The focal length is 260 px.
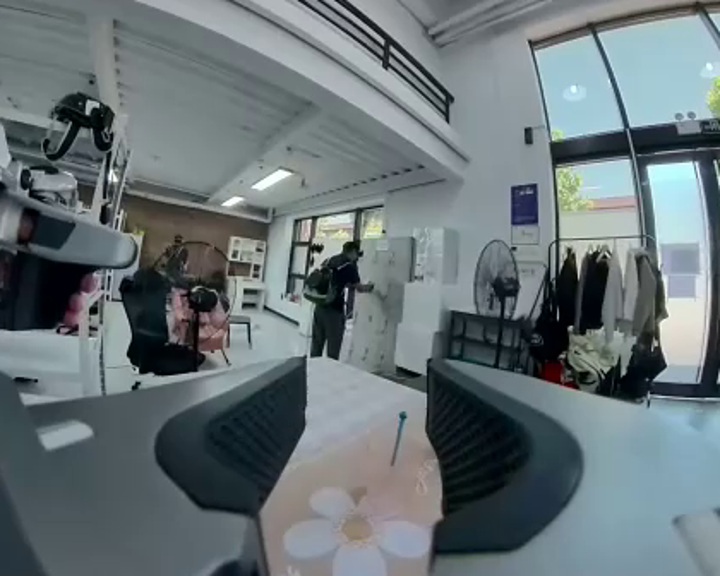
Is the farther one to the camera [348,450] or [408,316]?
[408,316]

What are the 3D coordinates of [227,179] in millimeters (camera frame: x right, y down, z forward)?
(-2500, -1928, 4174)

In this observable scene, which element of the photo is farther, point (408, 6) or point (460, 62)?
point (460, 62)

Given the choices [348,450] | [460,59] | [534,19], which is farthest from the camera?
[460,59]

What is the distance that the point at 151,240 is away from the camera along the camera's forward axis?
15.299 ft

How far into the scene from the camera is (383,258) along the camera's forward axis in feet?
10.93

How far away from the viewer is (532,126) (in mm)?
2203

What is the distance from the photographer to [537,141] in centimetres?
219.3

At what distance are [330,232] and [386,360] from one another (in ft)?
10.36

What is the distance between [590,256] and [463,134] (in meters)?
2.18

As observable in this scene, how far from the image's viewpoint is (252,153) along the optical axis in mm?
3189

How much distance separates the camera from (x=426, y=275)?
2.95m

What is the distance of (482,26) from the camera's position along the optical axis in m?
2.16

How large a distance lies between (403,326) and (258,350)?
88.88 inches

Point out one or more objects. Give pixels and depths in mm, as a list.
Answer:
- small blue sign (525, 208): 2371 mm

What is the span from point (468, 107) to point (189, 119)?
3.59 metres

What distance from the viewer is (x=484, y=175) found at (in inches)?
106.13

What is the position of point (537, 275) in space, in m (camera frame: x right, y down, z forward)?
(1.799, -0.069, 2.306)
